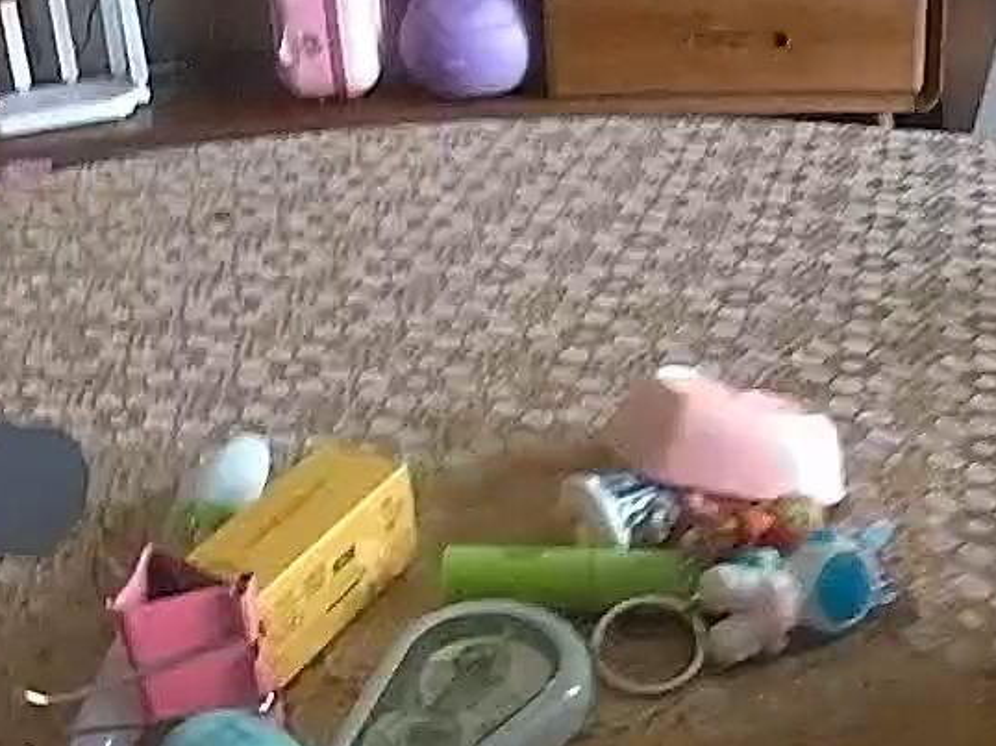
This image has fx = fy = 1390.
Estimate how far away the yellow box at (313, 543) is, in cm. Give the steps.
Physical size ≈ 4.0 cm
Endpoints: (268, 489), (365, 604)
Apparent size = √((365 - 268)² + (604 - 489)²) = 150 px
Distance from the camera = focal length · physical size / apparent size = 1390 · 4.0 / 150 = 37.1 cm
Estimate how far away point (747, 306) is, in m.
0.514
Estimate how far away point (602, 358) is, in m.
0.486
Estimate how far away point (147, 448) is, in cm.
46.2
